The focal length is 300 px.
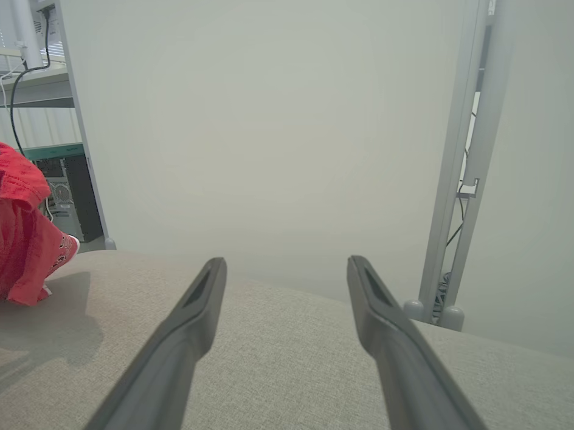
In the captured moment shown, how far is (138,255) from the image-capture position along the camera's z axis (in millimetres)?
575

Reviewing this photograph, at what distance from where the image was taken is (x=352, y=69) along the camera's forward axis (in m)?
0.57

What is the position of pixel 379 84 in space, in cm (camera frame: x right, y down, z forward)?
(16.4, -23.2, 55.6)

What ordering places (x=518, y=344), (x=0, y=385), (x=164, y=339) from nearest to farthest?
(x=164, y=339), (x=0, y=385), (x=518, y=344)

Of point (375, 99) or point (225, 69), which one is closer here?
point (375, 99)

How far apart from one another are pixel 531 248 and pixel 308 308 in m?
0.42

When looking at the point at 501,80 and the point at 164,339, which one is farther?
the point at 501,80

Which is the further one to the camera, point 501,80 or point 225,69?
point 225,69

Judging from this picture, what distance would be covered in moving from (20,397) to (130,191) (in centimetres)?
74.5

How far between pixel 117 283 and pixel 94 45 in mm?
709

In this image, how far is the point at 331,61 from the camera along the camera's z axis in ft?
1.90

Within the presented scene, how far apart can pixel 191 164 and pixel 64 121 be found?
2.82 metres

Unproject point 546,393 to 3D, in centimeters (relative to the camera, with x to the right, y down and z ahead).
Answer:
(23.0, 15.7, 24.7)

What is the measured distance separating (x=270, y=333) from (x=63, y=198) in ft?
5.79

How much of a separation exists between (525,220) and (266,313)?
472mm

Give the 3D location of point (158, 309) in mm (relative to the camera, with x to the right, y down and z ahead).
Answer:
(-160, 118, 361)

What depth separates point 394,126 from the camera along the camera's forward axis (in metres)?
0.56

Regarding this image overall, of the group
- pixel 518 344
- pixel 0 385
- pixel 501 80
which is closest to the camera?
pixel 0 385

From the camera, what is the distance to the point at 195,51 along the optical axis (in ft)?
2.26

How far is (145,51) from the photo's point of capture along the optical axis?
2.439 feet

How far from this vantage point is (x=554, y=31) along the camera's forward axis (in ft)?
1.45

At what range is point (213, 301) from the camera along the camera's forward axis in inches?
3.41

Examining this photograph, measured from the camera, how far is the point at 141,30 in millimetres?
731
